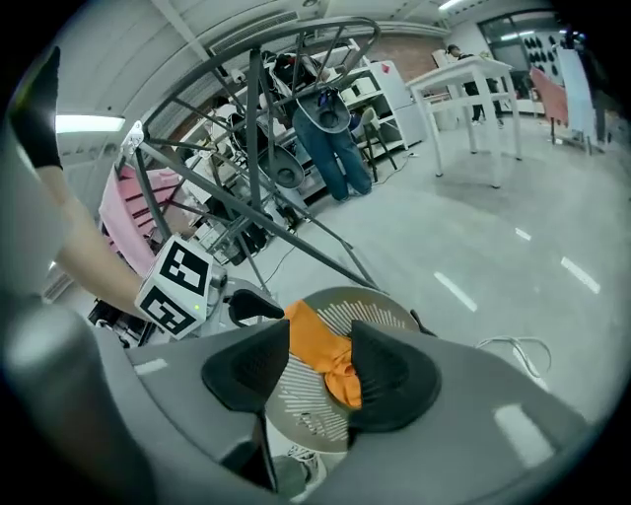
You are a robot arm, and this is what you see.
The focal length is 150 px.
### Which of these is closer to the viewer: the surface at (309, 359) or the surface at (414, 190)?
The surface at (309, 359) is in front.

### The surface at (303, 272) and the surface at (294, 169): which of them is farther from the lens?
The surface at (294, 169) sits farther back.

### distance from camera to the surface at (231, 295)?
That's 191 mm.

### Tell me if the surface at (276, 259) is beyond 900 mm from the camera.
Yes.

